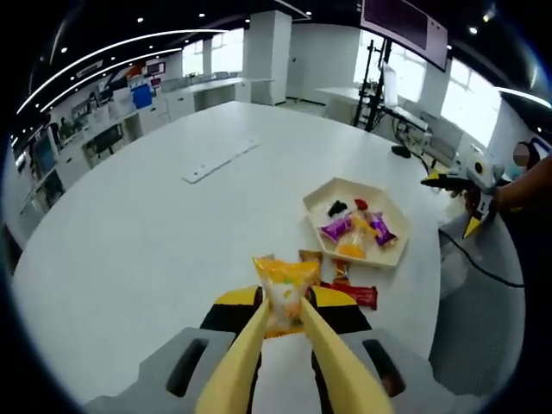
pixel x=194, y=88 distance to camera - 2.21 meters
estimated depth of pixel x=278, y=53 - 3.00 meters
deeper of pixel x=285, y=153 and pixel x=319, y=297 - pixel x=285, y=153
estimated depth of pixel x=160, y=85 - 2.30 meters
